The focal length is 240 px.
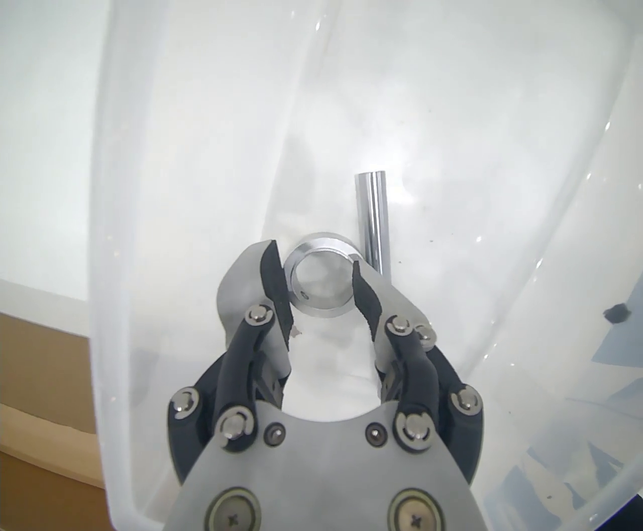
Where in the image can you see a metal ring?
(321, 307)

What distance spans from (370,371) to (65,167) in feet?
0.745

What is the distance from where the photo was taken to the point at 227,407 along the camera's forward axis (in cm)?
6.6

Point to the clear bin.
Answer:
[114, 251]

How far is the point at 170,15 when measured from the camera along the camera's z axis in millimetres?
103

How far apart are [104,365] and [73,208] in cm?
11.3

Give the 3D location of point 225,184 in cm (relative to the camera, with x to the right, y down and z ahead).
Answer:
(-5.1, -4.4, 12.9)

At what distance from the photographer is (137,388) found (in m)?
0.177

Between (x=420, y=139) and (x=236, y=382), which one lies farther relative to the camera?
(x=420, y=139)

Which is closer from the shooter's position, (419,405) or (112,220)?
(419,405)

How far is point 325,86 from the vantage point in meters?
0.115

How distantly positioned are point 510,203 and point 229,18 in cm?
17.4

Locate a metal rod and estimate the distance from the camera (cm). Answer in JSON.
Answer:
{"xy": [372, 221], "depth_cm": 13.5}

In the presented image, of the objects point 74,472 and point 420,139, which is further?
point 74,472

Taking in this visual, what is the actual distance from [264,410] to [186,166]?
125mm

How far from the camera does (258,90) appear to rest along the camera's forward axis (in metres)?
0.115

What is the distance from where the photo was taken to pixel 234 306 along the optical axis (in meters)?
0.101

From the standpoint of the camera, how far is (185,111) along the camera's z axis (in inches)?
4.62

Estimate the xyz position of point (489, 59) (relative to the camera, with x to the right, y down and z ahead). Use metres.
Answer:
(0.085, -0.103, 0.110)

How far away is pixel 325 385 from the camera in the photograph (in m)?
0.172
